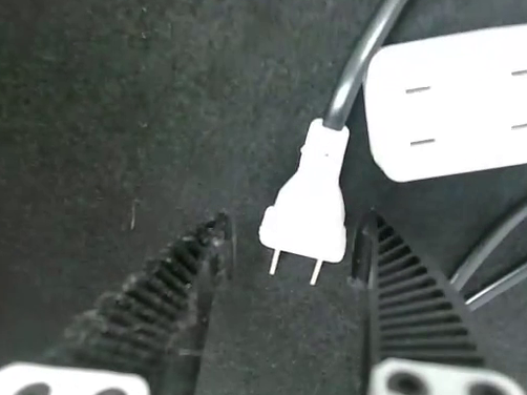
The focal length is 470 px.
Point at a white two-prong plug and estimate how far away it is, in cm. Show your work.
Position in the image: (307, 208)
Endpoints: (298, 255), (328, 128)
Size in pixels = sqrt((328 - 298)^2 + (255 - 128)^2) = 130 px
Real size: about 3.5 cm
Distance from the camera = focal length * real size / size in pixels = 470 * 3.5 / 130 = 12.7 cm
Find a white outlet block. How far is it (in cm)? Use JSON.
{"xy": [486, 98], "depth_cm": 10.0}
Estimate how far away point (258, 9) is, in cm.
11.0
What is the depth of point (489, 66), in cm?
9.8
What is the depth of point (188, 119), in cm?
12.3
